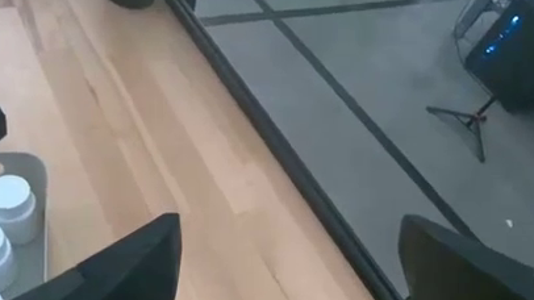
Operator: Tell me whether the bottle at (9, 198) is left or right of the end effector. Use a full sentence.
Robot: The bottle at (9, 198) lies to the gripper's left.
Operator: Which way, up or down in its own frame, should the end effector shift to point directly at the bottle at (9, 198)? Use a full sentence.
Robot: In the gripper's own frame, the vertical direction toward the bottle at (9, 198) is down.
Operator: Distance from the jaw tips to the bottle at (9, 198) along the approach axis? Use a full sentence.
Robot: Counting only the direction the gripper points, the bottle at (9, 198) is ahead of the jaw tips by 10.2 in.
